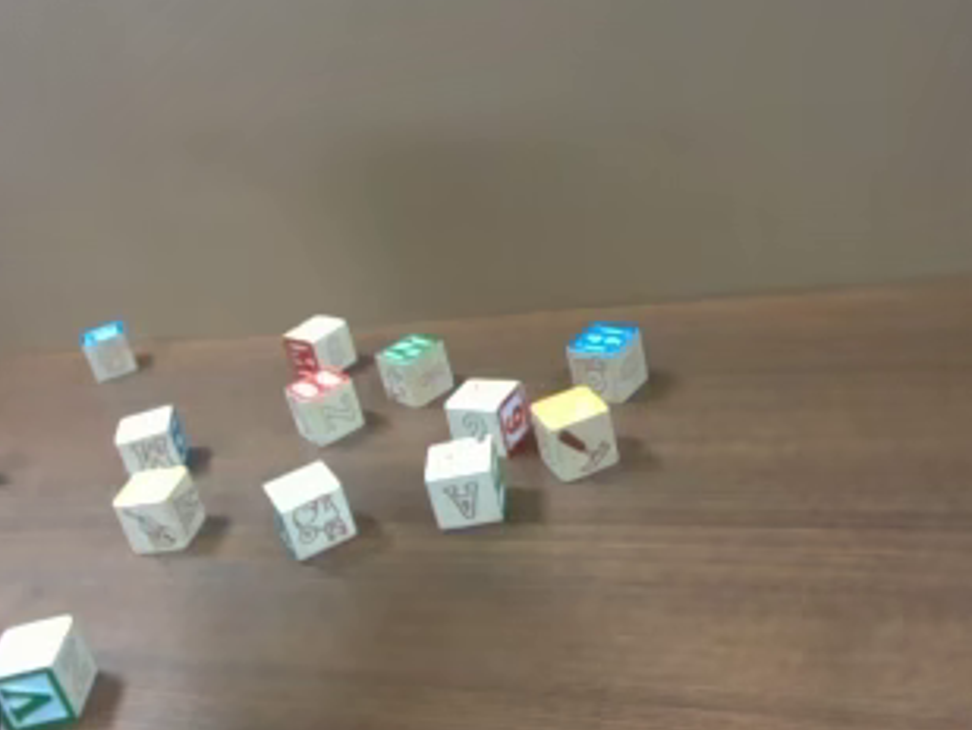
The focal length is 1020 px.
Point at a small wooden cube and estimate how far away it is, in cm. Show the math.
Location: (460, 467)
Edge pixels: (465, 438), (465, 527)
Size in the image = 527 - 438 = 89 px
True size ~ 3.9 cm
Depth = focal length * true size / size in the image = 1020 * 3.9 / 89 = 44.7 cm
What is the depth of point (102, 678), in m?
0.416
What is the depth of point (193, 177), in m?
0.697
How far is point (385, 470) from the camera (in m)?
0.519
